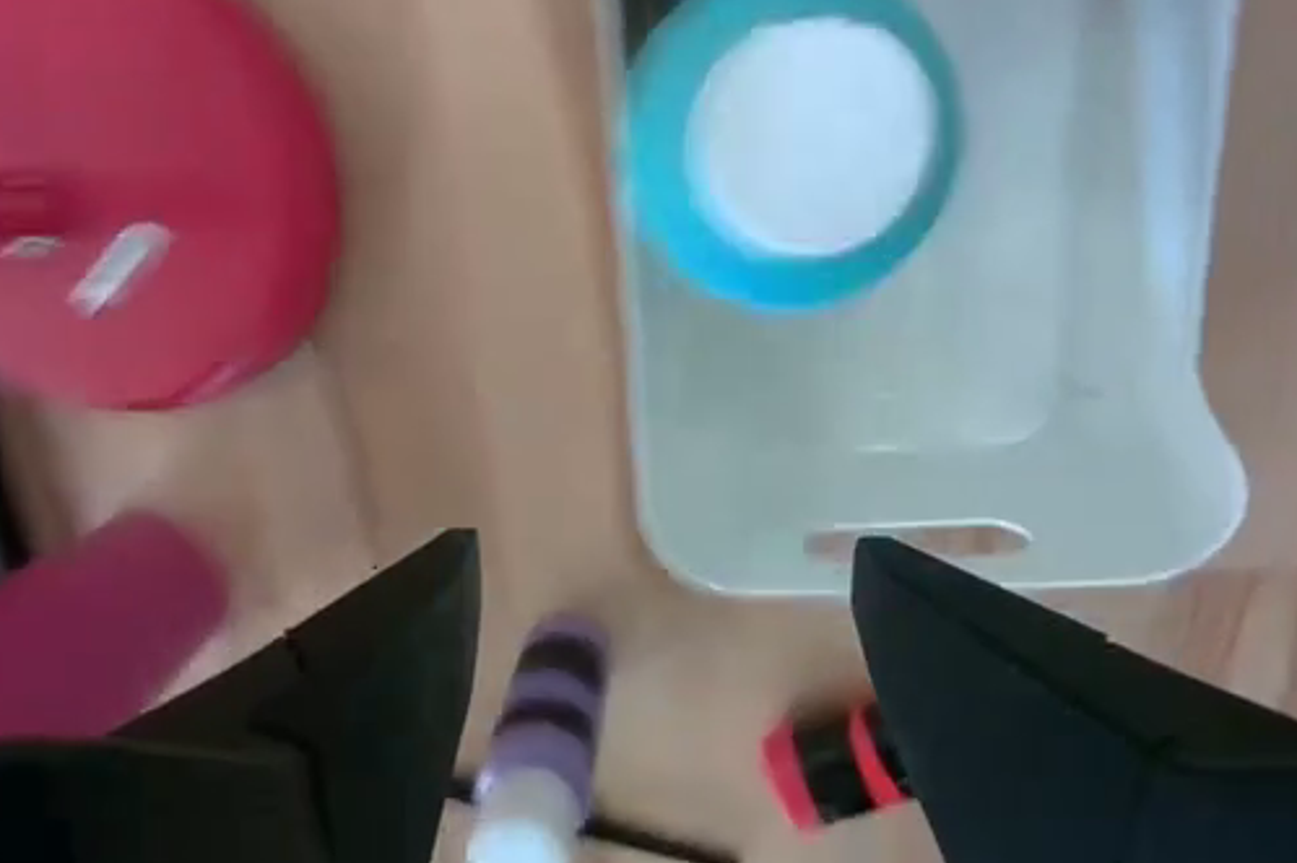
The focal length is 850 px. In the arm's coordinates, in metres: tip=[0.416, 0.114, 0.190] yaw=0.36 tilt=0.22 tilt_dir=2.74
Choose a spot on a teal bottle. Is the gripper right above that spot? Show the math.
Teal bottle: at (794, 128)
Going straight down, the gripper lands at: (710, 381)
Error right in the image ≈ 0.014 m
Error up in the image ≈ 0.055 m
Image right, in the arm's axes = (cos(yaw), sin(yaw)) = (cos(0.36), sin(0.36)) = (0.936, 0.352)
Image up, in the arm's axes = (-sin(yaw), cos(yaw)) = (-0.352, 0.936)
Move = error right × image right + error up × image up = 0.014 × (0.936, 0.352) + 0.055 × (-0.352, 0.936) = (-0.006, 0.056) m
New position = tip + move = (0.416, 0.114) + (-0.006, 0.056) = (0.410, 0.170) m
Length of the move = √((-0.006)² + 0.056²) = 0.056 m
Lined up (within 0.02 m)? 0.056 ≥ 0.02, so no
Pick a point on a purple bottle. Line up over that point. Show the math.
Purple bottle: at (547, 710)
Going straight down, the gripper lands at: (710, 381)
Error right in the image ≈ -0.045 m
Error up in the image ≈ -0.096 m
Image right, in the arm's axes = (cos(yaw), sin(yaw)) = (cos(0.36), sin(0.36)) = (0.936, 0.352)
Image up, in the arm's axes = (-sin(yaw), cos(yaw)) = (-0.352, 0.936)
Move = error right × image right + error up × image up = -0.045 × (0.936, 0.352) + (-0.096) × (-0.352, 0.936) = (-0.008, -0.106) m
New position = tip + move = (0.416, 0.114) + (-0.008, -0.106) = (0.408, 0.008) m
Length of the move = √((-0.008)² + (-0.106)²) = 0.106 m
Lined up to begin with (within 0.02 m)? 0.106 ≥ 0.02, so no
